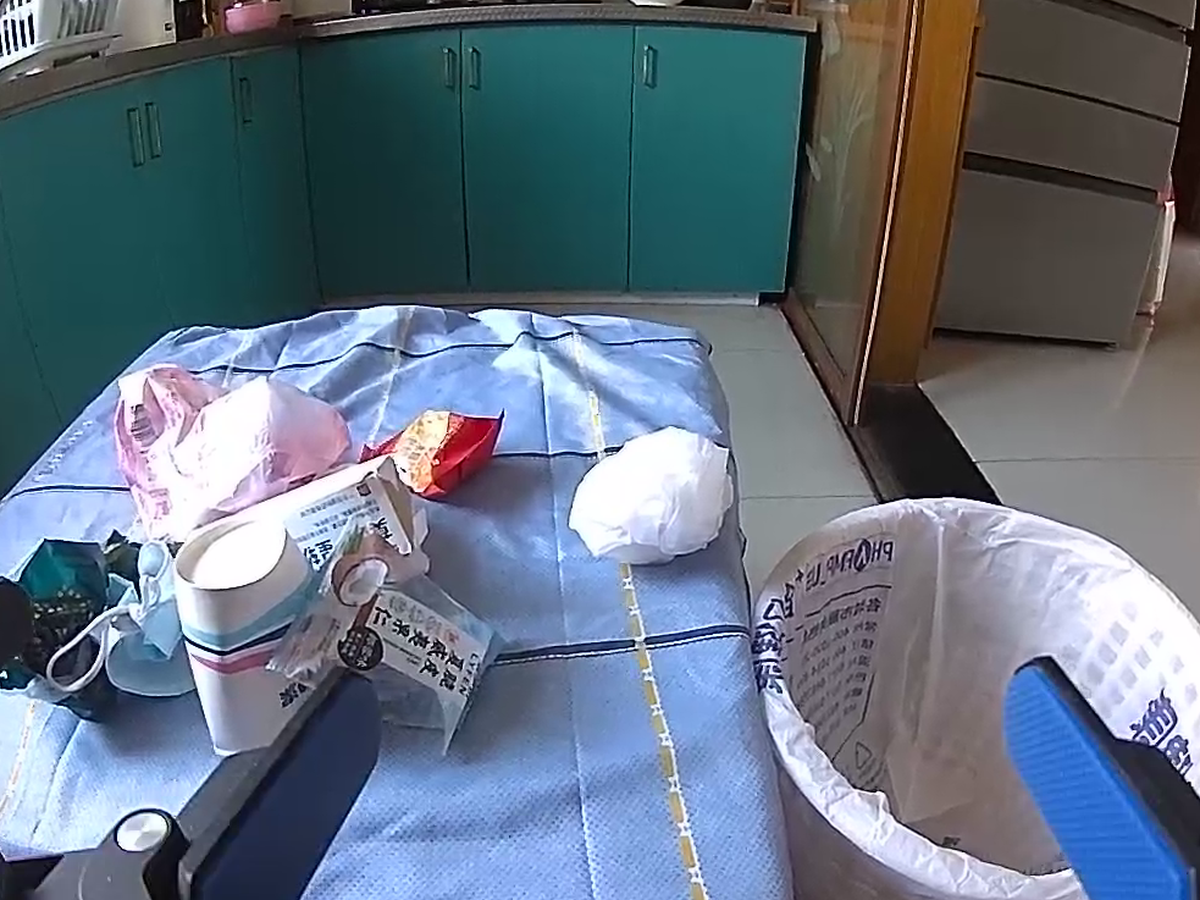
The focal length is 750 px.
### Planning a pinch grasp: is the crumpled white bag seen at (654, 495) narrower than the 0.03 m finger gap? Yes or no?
No

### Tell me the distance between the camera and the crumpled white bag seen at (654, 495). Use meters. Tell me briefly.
Roughly 0.365 m.

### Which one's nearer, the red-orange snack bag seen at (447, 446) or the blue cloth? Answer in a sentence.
It looks like the blue cloth is nearer.

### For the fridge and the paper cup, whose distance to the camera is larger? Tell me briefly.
The fridge, by depth.

